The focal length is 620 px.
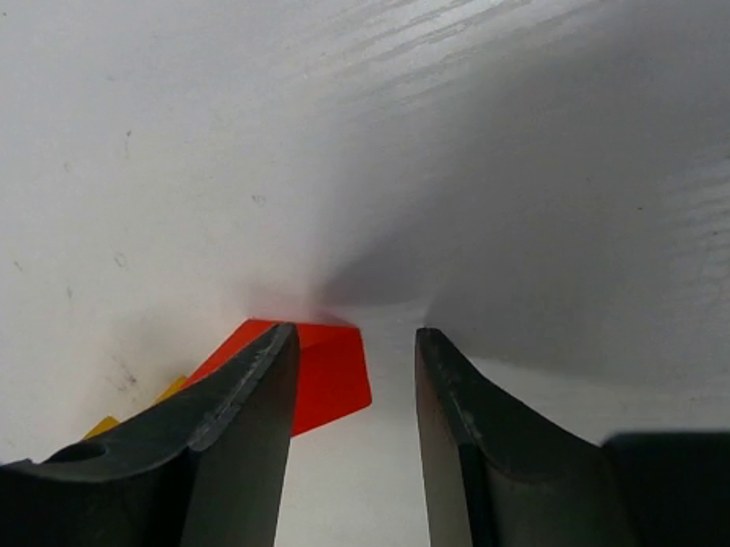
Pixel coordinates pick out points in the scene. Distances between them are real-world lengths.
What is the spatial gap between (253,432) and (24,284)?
13.7 cm

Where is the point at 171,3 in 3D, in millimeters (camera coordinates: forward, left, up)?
(134, 42, 59)

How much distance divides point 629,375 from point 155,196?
0.124 metres

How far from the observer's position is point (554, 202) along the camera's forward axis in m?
0.123

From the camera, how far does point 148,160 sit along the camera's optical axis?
0.157 m

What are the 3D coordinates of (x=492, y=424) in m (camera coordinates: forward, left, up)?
(0.085, -0.018, -0.021)

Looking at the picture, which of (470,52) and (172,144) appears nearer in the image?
(470,52)

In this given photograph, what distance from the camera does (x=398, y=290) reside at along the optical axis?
147 millimetres

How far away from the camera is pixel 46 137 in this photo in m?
0.167

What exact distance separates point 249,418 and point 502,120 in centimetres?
7.2

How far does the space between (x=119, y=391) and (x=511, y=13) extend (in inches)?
6.82

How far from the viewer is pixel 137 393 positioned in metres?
0.207

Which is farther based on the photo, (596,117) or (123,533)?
(596,117)

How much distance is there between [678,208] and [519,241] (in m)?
0.031

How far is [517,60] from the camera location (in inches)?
4.43

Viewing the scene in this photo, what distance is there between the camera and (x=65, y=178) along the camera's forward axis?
17.2 cm

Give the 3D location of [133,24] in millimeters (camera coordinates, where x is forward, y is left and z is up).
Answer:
(140, 53, 57)

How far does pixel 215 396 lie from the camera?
98mm

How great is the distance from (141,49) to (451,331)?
0.098 meters

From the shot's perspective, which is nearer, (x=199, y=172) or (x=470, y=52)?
(x=470, y=52)

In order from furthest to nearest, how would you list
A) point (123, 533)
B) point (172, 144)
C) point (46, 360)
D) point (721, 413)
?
point (46, 360)
point (172, 144)
point (721, 413)
point (123, 533)

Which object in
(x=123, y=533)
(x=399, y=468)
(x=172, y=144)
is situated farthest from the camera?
(x=399, y=468)

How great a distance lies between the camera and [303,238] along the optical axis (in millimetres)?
151
